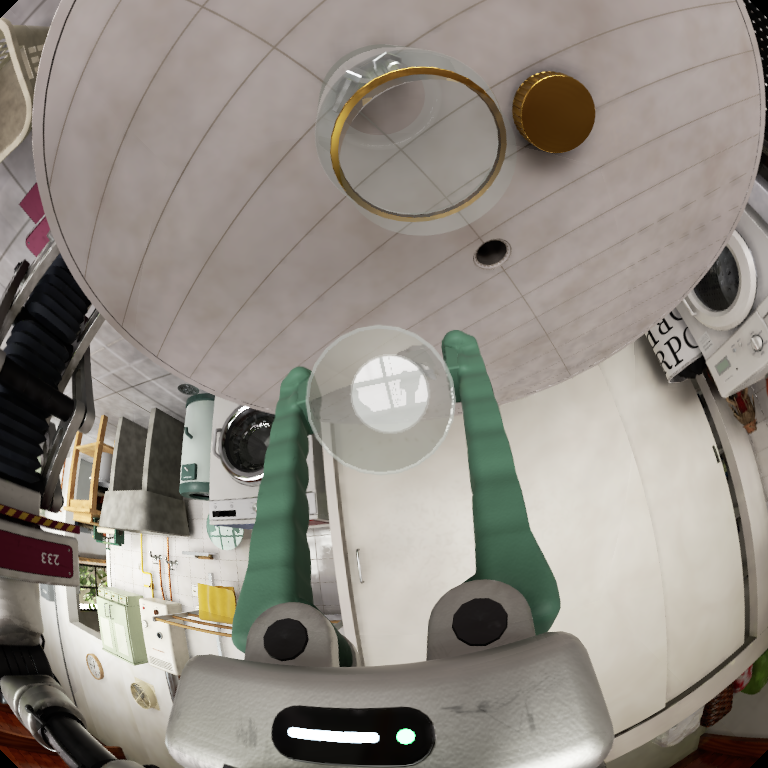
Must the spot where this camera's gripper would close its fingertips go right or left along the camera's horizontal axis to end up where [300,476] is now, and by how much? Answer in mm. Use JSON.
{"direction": "left", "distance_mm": 26}

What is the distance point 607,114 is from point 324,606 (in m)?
2.179

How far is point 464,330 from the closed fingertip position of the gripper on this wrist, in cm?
28.3

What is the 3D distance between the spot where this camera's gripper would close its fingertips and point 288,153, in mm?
178

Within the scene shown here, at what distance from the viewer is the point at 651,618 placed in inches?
29.49

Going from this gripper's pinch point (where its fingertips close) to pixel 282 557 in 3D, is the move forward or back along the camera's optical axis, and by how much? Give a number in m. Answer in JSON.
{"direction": "back", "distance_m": 0.108}

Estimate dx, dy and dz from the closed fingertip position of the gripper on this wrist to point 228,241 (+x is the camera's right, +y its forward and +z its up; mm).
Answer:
(-138, 72, 121)

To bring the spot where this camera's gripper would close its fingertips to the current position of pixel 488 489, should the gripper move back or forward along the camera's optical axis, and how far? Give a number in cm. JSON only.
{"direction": "back", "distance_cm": 10.2}

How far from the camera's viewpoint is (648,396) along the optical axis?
1.220 metres

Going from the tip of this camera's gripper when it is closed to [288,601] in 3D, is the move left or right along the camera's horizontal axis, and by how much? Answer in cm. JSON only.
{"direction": "left", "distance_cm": 1.8}

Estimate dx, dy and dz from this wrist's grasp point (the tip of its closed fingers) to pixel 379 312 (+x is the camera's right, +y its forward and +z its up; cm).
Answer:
(-0.3, 19.6, 7.6)

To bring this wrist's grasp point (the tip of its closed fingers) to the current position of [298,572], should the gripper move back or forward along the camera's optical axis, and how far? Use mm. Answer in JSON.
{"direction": "back", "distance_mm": 108}

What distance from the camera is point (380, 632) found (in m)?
1.010

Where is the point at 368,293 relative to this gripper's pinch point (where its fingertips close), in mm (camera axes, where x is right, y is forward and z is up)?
(-14, 165, 91)

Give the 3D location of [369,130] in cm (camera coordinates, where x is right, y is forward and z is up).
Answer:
(-1.1, 18.1, 18.4)

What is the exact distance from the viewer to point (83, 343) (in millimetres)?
455

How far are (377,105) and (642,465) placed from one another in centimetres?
160.9

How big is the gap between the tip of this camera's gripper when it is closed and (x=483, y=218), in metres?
0.199

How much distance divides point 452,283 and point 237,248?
0.750 ft

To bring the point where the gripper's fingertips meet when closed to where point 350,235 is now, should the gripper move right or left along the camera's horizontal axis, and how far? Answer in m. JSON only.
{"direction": "left", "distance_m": 0.028}
